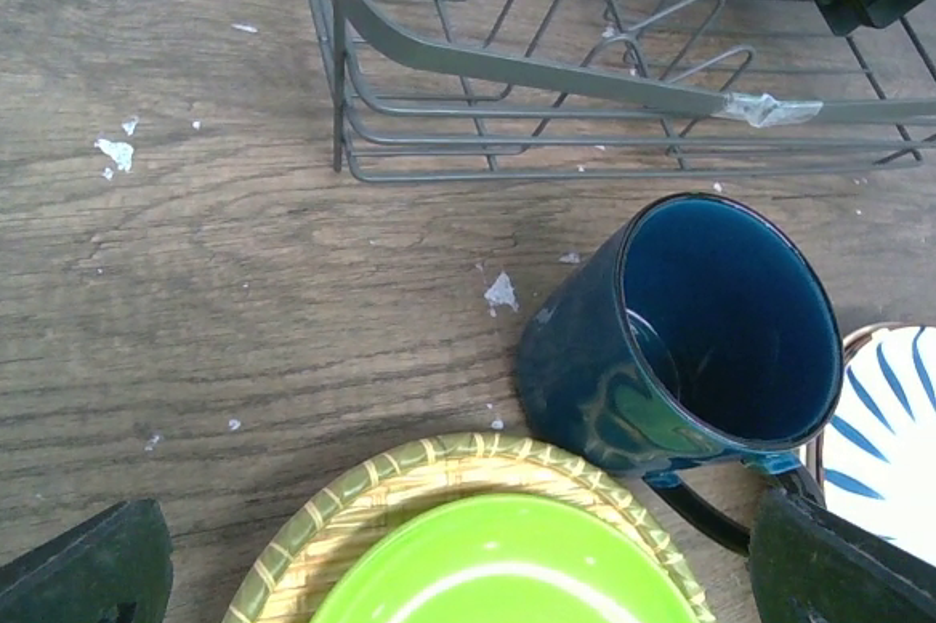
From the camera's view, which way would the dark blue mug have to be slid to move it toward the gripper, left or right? left
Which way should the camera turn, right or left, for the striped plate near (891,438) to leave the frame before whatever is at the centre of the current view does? left
